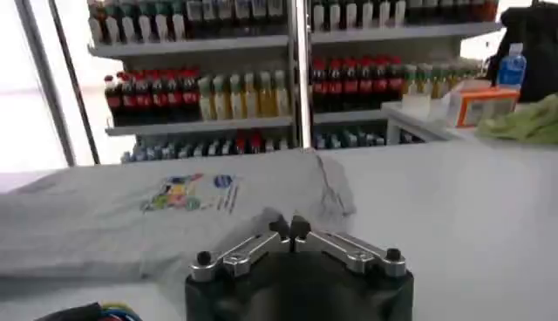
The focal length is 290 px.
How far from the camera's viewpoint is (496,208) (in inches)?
15.09

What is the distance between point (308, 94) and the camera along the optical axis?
4.080 feet

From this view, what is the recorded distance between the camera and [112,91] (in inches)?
52.37

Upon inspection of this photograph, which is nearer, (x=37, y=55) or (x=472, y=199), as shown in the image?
(x=472, y=199)

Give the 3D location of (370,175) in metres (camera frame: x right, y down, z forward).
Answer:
(0.156, 0.018, 0.509)

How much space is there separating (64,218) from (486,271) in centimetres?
53.8

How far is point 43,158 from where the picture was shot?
208.7 cm

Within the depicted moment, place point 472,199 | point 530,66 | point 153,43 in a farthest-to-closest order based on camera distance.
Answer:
point 153,43 > point 530,66 > point 472,199

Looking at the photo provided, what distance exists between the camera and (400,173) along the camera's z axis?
51.1cm

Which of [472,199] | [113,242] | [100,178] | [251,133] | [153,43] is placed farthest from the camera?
[251,133]

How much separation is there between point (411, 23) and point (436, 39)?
0.406 m

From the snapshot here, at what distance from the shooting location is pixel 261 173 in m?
0.542

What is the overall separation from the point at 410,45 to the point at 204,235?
1.686 metres

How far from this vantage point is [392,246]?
322mm

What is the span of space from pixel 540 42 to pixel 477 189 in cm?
103.1

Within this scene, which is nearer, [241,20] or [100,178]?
[100,178]

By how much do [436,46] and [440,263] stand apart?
1.709m

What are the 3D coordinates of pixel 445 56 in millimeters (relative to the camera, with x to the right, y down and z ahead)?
(944, -631, 1650)

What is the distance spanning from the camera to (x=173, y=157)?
1436 mm

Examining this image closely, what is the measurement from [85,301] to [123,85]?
129.1cm

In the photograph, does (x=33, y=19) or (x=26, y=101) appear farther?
(x=26, y=101)

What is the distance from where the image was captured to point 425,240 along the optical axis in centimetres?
32.9

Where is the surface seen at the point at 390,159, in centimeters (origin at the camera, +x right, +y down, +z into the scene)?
(21.7, -1.3, 58.0)
